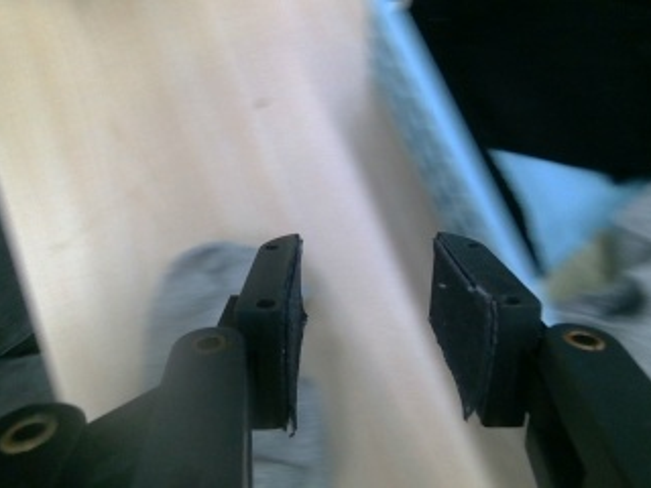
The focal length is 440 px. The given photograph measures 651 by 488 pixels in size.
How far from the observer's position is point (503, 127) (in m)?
0.22

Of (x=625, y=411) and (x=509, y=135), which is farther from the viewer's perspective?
(x=509, y=135)

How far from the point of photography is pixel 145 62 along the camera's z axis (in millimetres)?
246

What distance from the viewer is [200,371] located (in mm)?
63

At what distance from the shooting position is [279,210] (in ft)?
0.74

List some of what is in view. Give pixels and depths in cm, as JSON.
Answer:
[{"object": "grey cloth", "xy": [192, 279], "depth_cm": 21.0}]

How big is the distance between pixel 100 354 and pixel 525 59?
0.26 metres

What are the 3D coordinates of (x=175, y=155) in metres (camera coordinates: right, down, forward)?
(-0.079, -0.047, 0.234)

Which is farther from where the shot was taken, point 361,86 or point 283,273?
point 361,86

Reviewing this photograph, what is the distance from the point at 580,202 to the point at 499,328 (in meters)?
0.17

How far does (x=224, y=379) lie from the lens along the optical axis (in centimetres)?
6.1

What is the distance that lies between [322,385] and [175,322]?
7.5 centimetres

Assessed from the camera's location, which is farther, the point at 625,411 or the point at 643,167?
the point at 643,167

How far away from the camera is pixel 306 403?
0.20m

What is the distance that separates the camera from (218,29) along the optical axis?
0.813 ft

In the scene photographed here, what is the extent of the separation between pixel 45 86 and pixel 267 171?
0.450ft

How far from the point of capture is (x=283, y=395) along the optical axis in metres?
0.08

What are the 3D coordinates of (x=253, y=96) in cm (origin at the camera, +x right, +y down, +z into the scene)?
(-3.9, -8.0, 23.9)
